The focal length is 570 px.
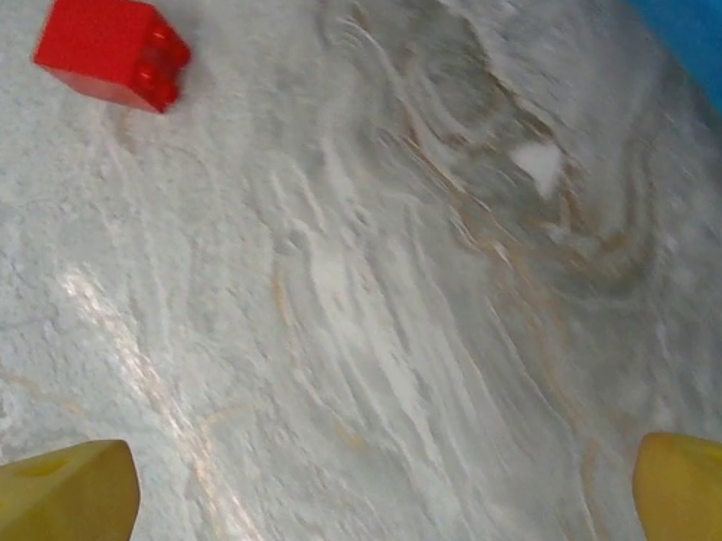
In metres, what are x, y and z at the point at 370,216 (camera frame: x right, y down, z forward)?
(0.004, -0.021, 0.223)

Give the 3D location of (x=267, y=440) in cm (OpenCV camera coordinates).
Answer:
(-3.5, 6.4, 22.1)

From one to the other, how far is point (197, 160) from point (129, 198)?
0.103 ft

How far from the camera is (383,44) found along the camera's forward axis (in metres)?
0.228

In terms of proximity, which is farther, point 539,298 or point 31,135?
point 31,135

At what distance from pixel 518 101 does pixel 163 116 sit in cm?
14.4

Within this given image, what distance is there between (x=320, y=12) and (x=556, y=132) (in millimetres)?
108

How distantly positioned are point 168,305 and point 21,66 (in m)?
0.122

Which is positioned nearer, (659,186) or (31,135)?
(659,186)

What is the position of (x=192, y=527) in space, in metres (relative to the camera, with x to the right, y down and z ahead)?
(-0.063, 0.097, 0.221)

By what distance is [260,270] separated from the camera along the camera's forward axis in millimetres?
226

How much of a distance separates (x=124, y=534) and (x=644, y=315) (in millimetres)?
188

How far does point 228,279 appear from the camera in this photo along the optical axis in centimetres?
22.7

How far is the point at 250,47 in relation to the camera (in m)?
0.233

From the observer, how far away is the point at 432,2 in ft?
0.746

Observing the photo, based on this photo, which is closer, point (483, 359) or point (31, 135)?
point (483, 359)

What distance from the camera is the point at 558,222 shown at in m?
0.216

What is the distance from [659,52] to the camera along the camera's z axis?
218 mm

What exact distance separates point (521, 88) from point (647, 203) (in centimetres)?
6.6

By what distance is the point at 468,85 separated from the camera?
224mm

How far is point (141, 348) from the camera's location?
0.228 meters
